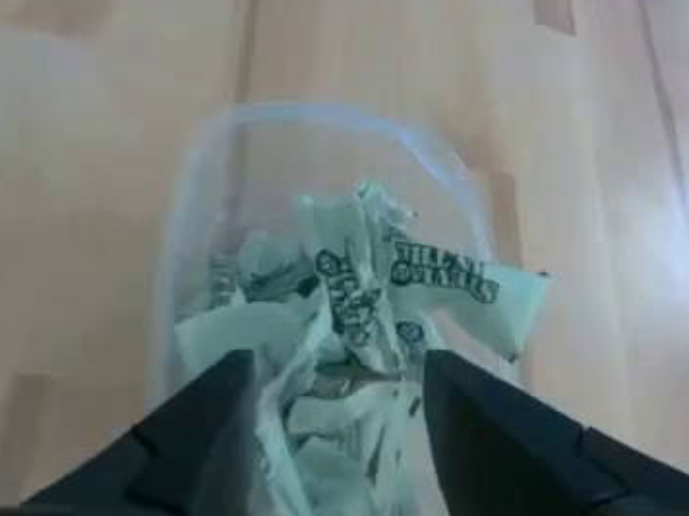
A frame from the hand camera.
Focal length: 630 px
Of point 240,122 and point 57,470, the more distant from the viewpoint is point 240,122.
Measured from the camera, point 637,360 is 255 mm away.
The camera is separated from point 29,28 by 225 mm.
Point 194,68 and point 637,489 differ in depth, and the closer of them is point 637,489.
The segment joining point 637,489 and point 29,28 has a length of 242 mm.
